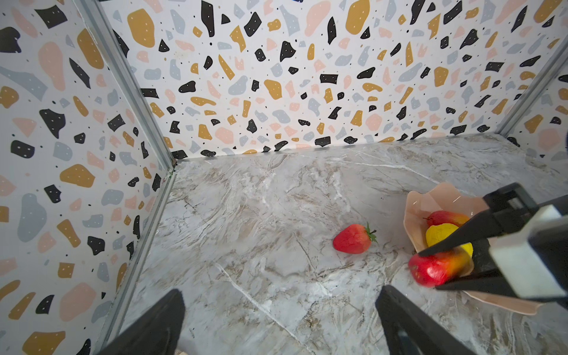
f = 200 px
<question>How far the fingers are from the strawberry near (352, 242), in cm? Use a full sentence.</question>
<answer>Right now, the strawberry near (352, 242) is 34.1 cm from the gripper tips.</answer>
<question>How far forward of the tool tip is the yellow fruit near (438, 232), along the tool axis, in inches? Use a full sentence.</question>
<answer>The forward offset of the yellow fruit near (438, 232) from the gripper's fingertips along the gripper's axis is 9.5 in.</answer>
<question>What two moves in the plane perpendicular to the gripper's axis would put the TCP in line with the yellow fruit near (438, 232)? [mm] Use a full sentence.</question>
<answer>The in-plane displacement from the gripper axis to the yellow fruit near (438, 232) amounts to 311 mm right and 159 mm down.</answer>
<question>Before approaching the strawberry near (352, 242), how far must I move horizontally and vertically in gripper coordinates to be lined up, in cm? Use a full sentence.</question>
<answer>Aligning the claw with the strawberry near (352, 242) in the gripper's frame takes 14.8 cm right and 18.4 cm down.</answer>
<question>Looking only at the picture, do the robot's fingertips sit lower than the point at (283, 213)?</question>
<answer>Yes.</answer>
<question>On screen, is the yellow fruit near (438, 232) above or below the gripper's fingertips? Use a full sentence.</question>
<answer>The yellow fruit near (438, 232) appears above the gripper's fingertips in the picture.</answer>
